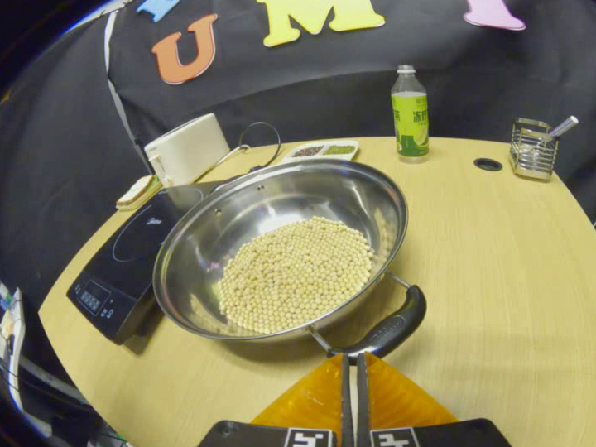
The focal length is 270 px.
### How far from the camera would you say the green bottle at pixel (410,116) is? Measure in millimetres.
389 mm

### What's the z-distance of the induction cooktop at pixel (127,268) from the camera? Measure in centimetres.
31.9 cm

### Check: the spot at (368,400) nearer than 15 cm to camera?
Yes

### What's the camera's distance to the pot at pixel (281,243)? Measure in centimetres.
32.2 cm

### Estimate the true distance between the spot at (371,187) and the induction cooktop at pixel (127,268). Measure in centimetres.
34.7 cm

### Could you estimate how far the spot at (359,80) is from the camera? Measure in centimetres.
60.8 cm

